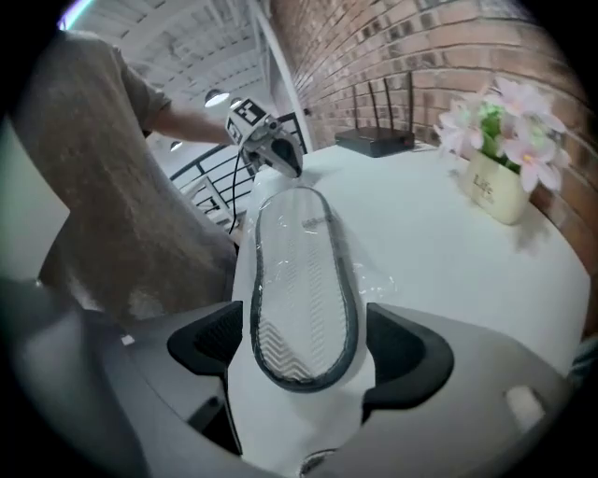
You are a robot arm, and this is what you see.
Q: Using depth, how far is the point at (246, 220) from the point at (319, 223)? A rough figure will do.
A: 168 mm.
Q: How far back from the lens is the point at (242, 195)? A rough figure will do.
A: 1938 mm.
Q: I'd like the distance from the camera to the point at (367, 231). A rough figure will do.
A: 179 mm.
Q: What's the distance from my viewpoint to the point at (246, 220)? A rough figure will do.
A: 298 mm.
